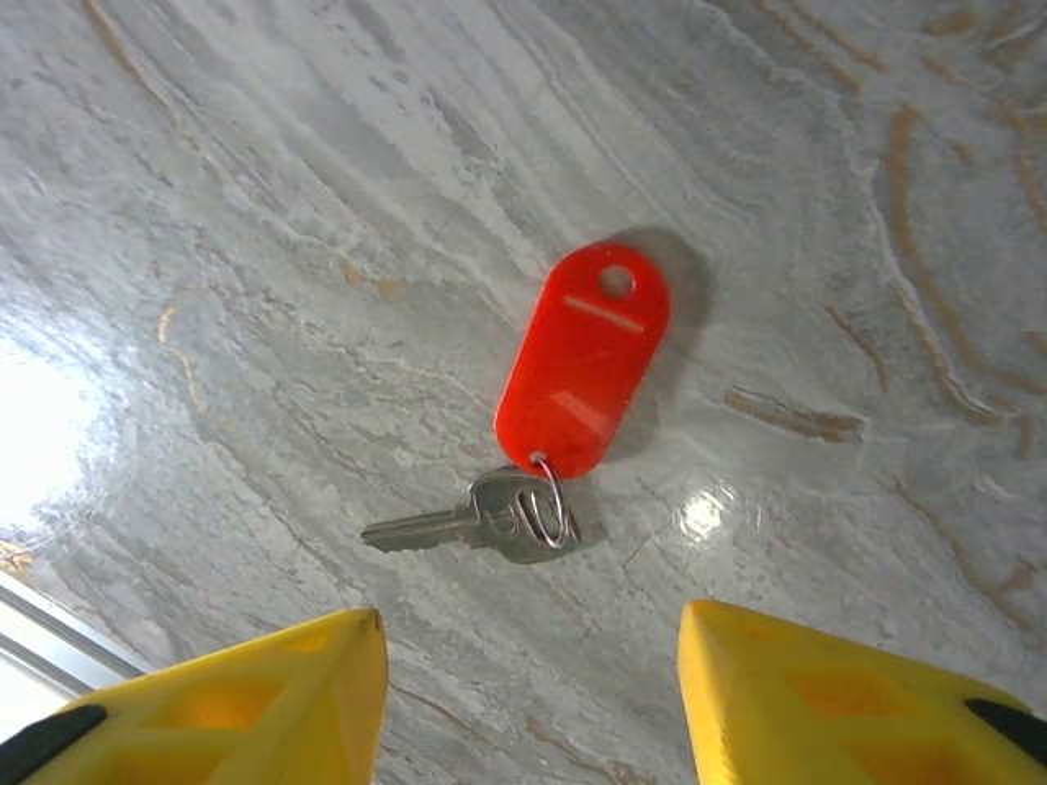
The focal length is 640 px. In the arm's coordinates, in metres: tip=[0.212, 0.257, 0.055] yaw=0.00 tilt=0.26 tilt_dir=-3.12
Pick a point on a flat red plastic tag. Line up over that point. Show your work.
Flat red plastic tag: pixel (584, 363)
Going straight down, the gripper lands at: (583, 482)
Error right in the picture ~ 0.001 m
Error up in the picture ~ 0.028 m
Picture right, in the arm's axes = (cos(yaw), sin(yaw)) = (cos(0.00), sin(0.00)) = (1.000, 0.000)
Picture up, in the arm's axes = (-sin(yaw), cos(yaw)) = (0.000, 1.000)
Move = error right * picture right + error up * picture up = 0.001 * (1.000, 0.000) + 0.028 * (0.000, 1.000) = (0.001, 0.028) m
Target = tip + move = (0.212, 0.257) + (0.001, 0.028) = (0.213, 0.285) m
Distance to move = sqrt(0.001**2 + 0.028**2) = 0.028 m
Lined up before moving (within 0.02 m)? 0.028 >= 0.02, so no
